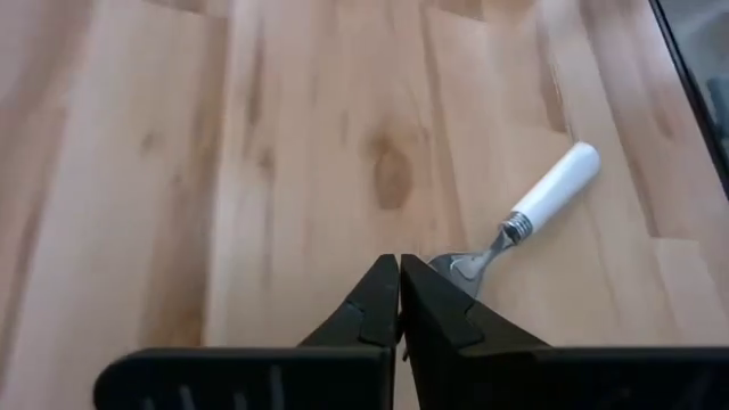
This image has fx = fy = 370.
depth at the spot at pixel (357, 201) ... 0.139 m.
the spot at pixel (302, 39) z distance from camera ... 0.155 m.
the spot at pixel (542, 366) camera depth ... 0.037 m.
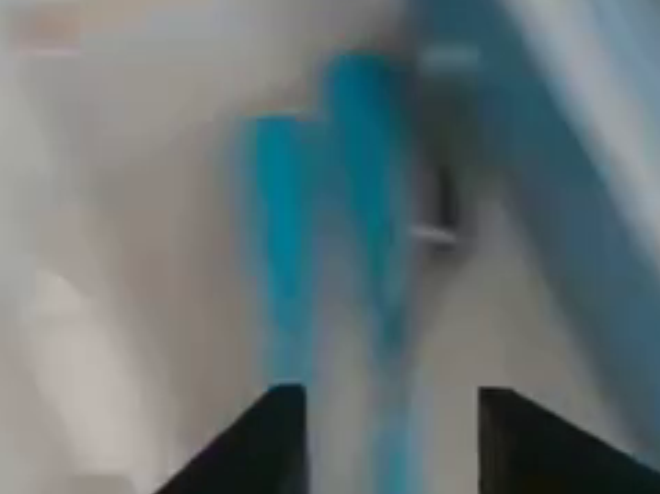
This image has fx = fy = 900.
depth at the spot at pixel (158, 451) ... 0.199 m.
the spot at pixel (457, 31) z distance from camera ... 0.223 m.
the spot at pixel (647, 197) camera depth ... 0.200 m.
